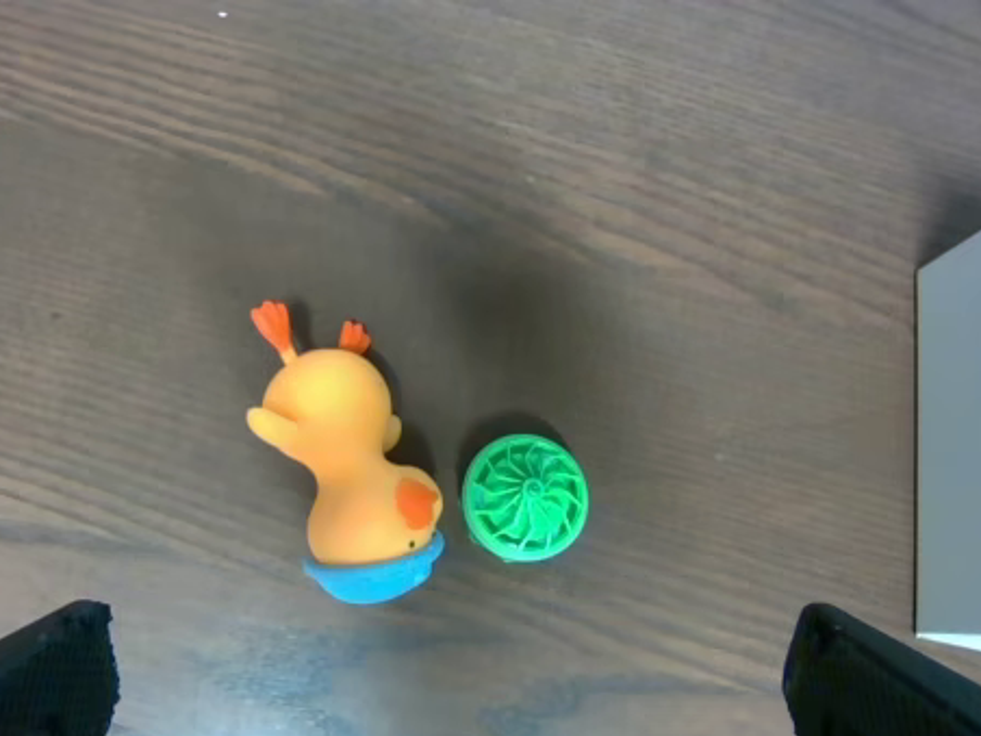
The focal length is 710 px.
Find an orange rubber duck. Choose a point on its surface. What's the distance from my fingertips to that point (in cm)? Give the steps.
Where the fingertips would meet: pixel (434, 641), depth ≈ 9.5 cm
Orange rubber duck: pixel (322, 420), depth ≈ 26.8 cm
Ahead = object depth - fingertip depth = 26.8 - 9.5 = 17.3 cm
Right of the fingertips ≈ -4.4 cm
Down from the fingertips ≈ -2.3 cm
Straight-line distance = √(ahead² + right² + down²) = √(17.3² + (-4.4)² + (-2.3)²) = 18.0 cm
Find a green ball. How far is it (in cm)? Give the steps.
Position in the image: (526, 491)
Edge pixels: (463, 498), (589, 498)
Apparent span = 589 - 463 = 126 px
True span ≈ 5.1 cm
Depth = focal length · true span / apparent span = 710 · 5.1 / 126 = 28.7 cm
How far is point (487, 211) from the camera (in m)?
0.353
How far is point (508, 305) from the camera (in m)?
0.339
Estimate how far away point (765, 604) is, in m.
0.308
